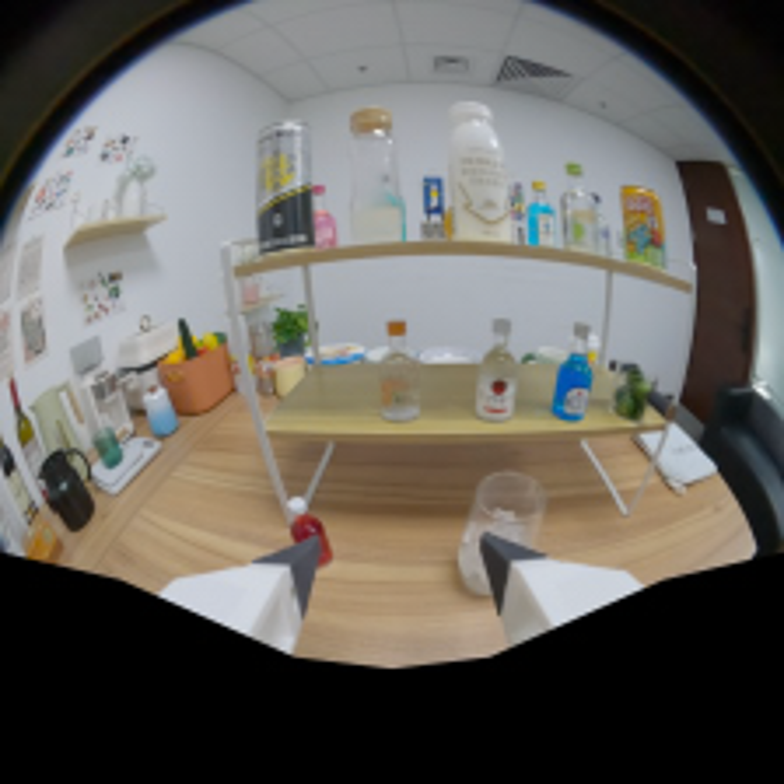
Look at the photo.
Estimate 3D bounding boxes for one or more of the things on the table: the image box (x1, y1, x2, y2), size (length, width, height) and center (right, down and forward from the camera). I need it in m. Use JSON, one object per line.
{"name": "small red bottle", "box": [287, 497, 332, 567], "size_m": [0.037, 0.025, 0.098], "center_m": [-0.090, 0.159, 0.301]}

